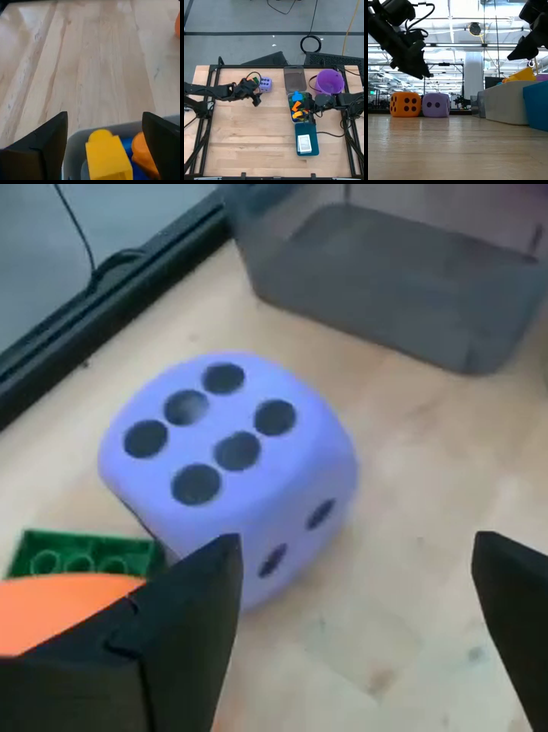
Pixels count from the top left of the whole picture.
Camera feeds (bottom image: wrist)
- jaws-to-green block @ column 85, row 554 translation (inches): left: 4.2 / down: 2.1 / forward: 3.5
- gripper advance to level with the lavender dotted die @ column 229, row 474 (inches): 2.6
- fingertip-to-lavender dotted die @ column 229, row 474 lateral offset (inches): left: 1.5
